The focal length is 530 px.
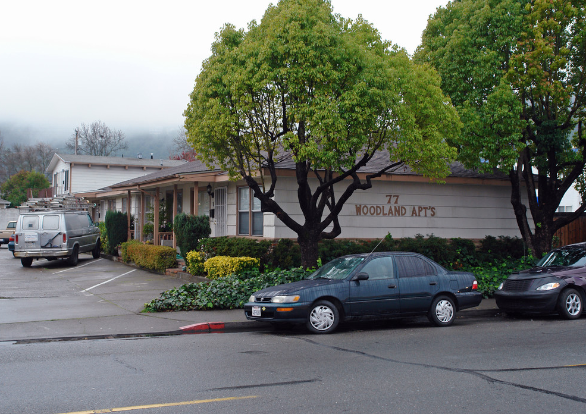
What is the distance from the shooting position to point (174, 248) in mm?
19270

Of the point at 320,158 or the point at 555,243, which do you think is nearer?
the point at 320,158

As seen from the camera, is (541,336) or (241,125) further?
(241,125)

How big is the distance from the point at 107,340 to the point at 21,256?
1334 cm

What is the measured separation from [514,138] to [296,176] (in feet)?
19.8

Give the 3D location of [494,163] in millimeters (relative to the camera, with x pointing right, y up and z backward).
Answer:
(5772, 1255, -15148)

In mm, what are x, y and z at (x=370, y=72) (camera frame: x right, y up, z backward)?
(1715, 2987, -11703)

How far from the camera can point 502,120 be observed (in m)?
14.4

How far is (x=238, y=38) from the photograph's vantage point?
508 inches

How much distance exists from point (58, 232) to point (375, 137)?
13.9 m

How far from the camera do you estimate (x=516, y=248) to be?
18.3 meters

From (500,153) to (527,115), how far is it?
6.63 ft

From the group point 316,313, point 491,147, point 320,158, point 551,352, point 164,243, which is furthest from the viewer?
point 164,243

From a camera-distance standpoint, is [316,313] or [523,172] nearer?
[316,313]

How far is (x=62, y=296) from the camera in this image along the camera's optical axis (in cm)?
1349

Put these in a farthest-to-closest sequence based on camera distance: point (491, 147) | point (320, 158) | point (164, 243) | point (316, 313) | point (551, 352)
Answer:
point (164, 243) > point (491, 147) > point (320, 158) > point (316, 313) > point (551, 352)

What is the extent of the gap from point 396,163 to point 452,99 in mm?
3784

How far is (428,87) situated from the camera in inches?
492

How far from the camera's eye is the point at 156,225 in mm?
20599

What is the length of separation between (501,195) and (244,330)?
12.7 meters

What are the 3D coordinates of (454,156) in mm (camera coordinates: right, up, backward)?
(4015, 1267, -13146)

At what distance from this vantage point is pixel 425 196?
17.8 m

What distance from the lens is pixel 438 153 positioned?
12312 mm
